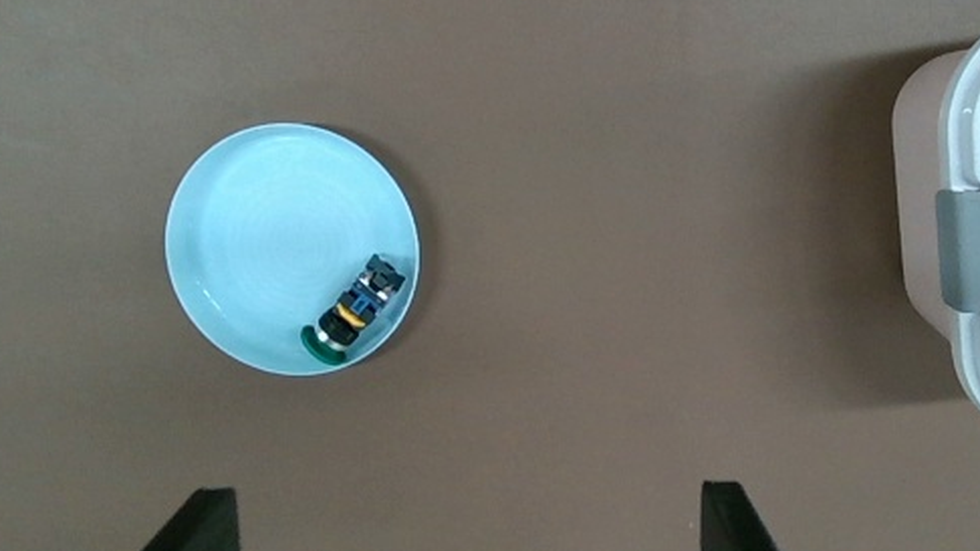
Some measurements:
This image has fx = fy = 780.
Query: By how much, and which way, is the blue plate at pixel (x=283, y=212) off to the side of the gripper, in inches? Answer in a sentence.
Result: Measured sideways from the fingers, the position of the blue plate at pixel (x=283, y=212) is 6.6 inches left.
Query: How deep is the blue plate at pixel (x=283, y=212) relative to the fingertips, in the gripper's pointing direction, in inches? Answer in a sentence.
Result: The axial distance from the jaws to the blue plate at pixel (x=283, y=212) is 16.1 inches.
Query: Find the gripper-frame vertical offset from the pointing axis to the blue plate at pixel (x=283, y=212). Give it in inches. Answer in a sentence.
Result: Relative to where the jaws point in the wrist view, the blue plate at pixel (x=283, y=212) is 0.7 inches up.
